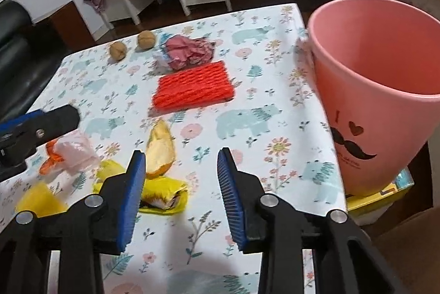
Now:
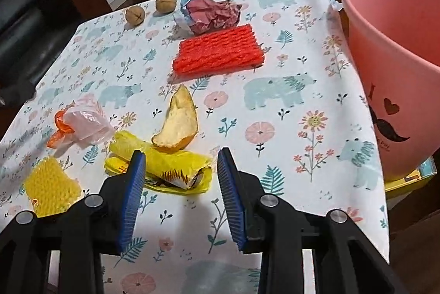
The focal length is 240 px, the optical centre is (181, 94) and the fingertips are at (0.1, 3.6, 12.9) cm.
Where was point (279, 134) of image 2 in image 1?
[247, 160]
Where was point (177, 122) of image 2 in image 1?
[157, 152]
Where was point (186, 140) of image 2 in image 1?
[165, 167]
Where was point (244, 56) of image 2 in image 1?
[216, 91]
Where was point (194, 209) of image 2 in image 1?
[173, 227]
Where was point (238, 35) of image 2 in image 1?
[211, 72]
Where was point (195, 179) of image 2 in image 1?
[173, 201]
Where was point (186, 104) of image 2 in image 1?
[164, 135]
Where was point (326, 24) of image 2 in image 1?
[293, 57]
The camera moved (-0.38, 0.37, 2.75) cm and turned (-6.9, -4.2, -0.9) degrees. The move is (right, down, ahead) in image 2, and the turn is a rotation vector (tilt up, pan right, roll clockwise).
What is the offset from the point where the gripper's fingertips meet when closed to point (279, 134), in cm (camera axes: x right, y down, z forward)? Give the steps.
Same point in image 1: (247, 160)
Lens distortion: too large to triangulate
Depth ≈ 17.2 cm
Right of the camera ≈ 7.6 cm
Down from the camera ≈ 3.1 cm
Offset = (right, down, depth) - fingertips = (7.6, 3.1, 17.2) - (0.1, 3.6, 12.9) = (7.5, -0.5, 4.3) cm
Is that point where the fingertips would close? no
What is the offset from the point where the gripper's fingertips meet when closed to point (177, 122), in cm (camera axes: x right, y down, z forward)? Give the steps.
Same point in image 1: (157, 152)
Lens distortion: small
With the camera's turn undone = (157, 152) rotated by (6.9, 4.2, 0.9) degrees = (174, 122)
Shift in x = 174 - 177 = -3 px, too small to triangulate
Depth ≈ 20.9 cm
Right of the camera = (x - centre x) × depth / focal length = (177 - 181) × 20.9 / 240 = -0.3 cm
Down from the camera = (y - centre y) × depth / focal length = (122 - 94) × 20.9 / 240 = 2.4 cm
Offset = (right, down, depth) - fingertips = (-0.3, 2.4, 20.9) - (0.1, 3.6, 12.9) = (-0.4, -1.2, 8.0) cm
Is that point where the fingertips would close? no
